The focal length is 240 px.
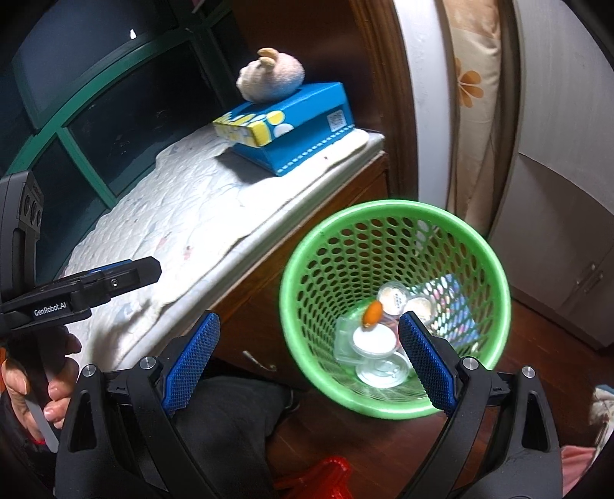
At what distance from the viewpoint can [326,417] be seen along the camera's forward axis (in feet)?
1.877

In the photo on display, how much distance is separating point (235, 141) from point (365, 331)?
37.4 cm

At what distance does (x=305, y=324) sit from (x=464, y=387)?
0.222m

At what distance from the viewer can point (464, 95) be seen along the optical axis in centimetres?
37.7

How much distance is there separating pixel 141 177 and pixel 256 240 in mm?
750

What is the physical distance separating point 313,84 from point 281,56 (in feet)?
0.272

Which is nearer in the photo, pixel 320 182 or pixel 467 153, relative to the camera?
pixel 320 182

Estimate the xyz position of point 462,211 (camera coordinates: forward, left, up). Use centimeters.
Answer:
(68.1, -52.9, 12.6)

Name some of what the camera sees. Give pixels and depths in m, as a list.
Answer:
- orange peel scrap [372,314]: 0.373 m

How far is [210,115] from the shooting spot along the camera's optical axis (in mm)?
782

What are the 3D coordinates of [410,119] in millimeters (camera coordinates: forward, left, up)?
(333, -172, 217)

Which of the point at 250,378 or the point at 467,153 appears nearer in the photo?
the point at 250,378

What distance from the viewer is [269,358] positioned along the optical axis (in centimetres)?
40.4

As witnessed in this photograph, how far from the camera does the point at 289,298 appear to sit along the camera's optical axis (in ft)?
0.826

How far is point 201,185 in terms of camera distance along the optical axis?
0.405 meters

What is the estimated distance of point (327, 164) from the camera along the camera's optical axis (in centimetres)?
29.8

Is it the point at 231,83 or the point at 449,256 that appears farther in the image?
the point at 231,83

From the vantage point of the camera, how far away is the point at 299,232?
30.6 centimetres
